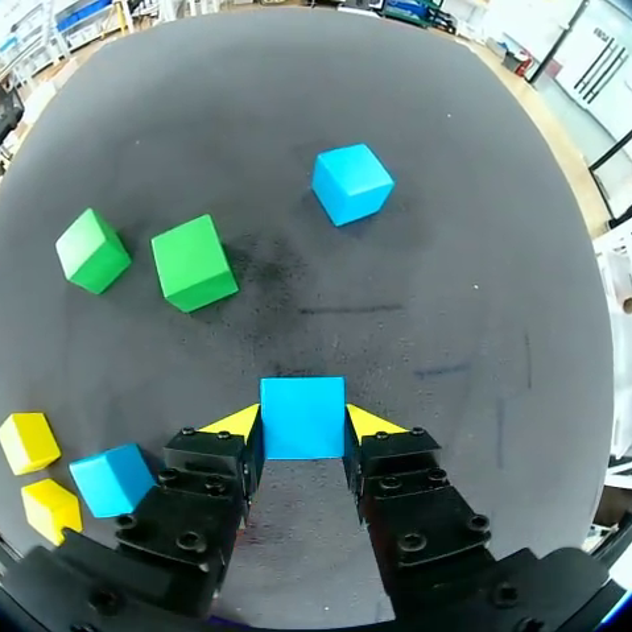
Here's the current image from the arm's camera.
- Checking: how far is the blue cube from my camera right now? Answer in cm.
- 9.2 cm
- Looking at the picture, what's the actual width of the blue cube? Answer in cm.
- 2.9 cm
